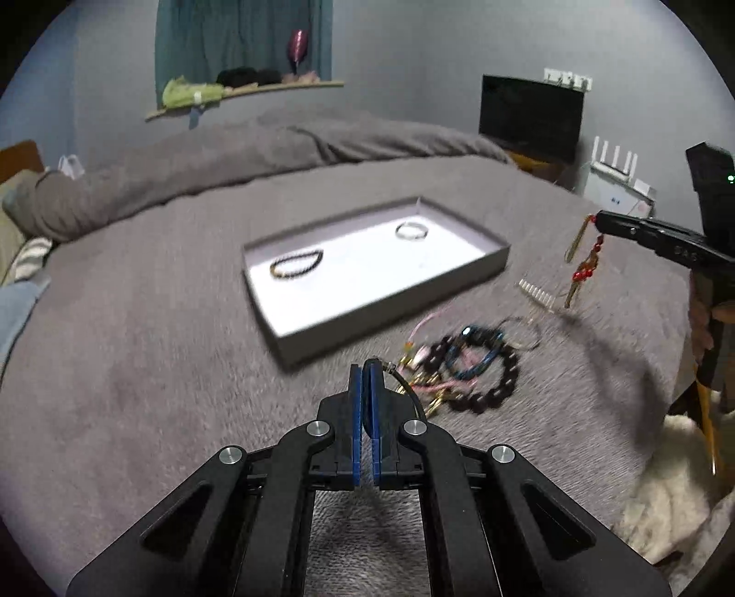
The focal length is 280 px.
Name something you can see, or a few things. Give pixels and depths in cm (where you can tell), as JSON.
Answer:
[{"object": "open grey tray", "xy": [395, 307], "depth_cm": 25.8}, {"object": "silvery bangle", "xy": [411, 230]}, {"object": "black bead bracelet", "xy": [296, 263]}, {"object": "string", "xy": [585, 271]}, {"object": "thin black cord bracelet", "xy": [407, 386]}]

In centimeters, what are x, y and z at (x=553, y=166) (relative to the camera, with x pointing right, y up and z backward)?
(106.7, 79.0, -122.2)

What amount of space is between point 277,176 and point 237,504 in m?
0.770

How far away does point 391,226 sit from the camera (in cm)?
42.2

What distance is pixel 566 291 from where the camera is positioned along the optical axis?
29.2cm

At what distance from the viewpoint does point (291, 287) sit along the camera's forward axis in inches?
12.61

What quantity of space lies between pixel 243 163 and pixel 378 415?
0.776 m

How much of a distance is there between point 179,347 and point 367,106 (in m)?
2.595

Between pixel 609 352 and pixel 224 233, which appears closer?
pixel 609 352

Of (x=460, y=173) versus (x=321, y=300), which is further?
(x=460, y=173)

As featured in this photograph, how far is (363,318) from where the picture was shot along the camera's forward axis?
0.798 feet

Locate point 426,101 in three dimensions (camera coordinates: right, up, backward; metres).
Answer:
(0.526, 1.786, -2.000)

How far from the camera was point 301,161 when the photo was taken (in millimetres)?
699

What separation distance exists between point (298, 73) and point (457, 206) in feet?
8.714

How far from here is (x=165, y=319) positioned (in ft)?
0.894

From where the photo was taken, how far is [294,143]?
0.689 m

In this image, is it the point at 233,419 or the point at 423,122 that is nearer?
the point at 233,419

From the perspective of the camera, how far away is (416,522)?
0.411ft
